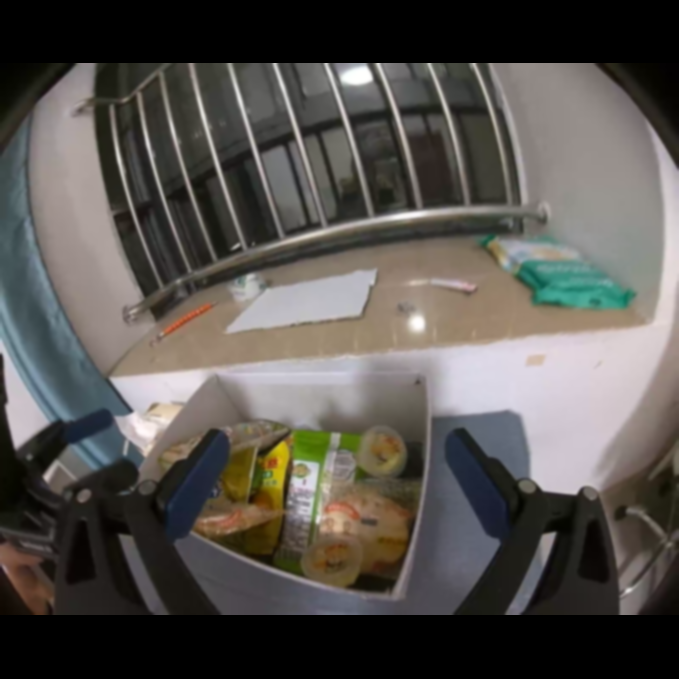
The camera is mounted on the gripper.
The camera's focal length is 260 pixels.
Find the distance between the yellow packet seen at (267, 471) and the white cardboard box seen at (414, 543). 17.8 centimeters.
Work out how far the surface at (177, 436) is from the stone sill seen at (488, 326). 41.2 centimeters.
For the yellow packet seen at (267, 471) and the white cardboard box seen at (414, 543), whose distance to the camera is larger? The yellow packet.
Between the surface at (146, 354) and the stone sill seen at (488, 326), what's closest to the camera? The stone sill seen at (488, 326).
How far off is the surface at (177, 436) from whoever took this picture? 27.5 centimeters.
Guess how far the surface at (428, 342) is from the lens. 28.6 centimeters.
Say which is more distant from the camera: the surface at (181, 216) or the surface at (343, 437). The surface at (181, 216).
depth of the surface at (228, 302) 63.9 centimeters.
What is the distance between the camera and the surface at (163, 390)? 43.8 centimeters.
